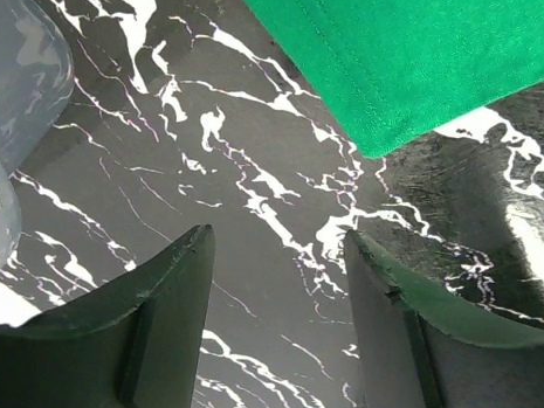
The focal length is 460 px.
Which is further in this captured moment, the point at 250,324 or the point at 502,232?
the point at 250,324

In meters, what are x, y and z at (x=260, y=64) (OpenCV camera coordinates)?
(-0.004, -0.054, 0.175)

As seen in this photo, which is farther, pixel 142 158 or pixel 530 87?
pixel 142 158

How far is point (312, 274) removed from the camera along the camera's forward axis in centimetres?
24.8

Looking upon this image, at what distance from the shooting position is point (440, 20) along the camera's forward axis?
0.479ft

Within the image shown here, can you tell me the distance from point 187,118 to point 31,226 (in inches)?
5.62

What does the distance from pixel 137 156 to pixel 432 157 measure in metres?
0.135

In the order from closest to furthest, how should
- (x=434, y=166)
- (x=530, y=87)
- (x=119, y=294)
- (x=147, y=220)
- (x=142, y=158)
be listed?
(x=119, y=294) < (x=530, y=87) < (x=434, y=166) < (x=142, y=158) < (x=147, y=220)

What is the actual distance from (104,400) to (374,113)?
0.451 ft

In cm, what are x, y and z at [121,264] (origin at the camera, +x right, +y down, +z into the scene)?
(-9.2, 3.7, 28.2)

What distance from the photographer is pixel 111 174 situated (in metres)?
0.233

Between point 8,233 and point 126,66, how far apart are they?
3.58 inches

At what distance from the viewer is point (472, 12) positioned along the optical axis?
0.142 meters

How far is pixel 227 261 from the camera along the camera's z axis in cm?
25.8

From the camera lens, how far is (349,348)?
0.942ft

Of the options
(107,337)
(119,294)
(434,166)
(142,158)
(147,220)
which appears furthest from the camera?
(147,220)

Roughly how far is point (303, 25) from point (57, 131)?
13.6 centimetres

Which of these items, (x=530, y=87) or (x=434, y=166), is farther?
(x=434, y=166)

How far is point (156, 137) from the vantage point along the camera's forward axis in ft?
0.689

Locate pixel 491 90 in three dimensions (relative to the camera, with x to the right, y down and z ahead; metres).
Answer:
(0.077, -0.040, 0.155)

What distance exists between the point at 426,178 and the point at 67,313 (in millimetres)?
154

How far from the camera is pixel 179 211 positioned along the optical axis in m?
0.239

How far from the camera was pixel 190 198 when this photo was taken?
0.231 m
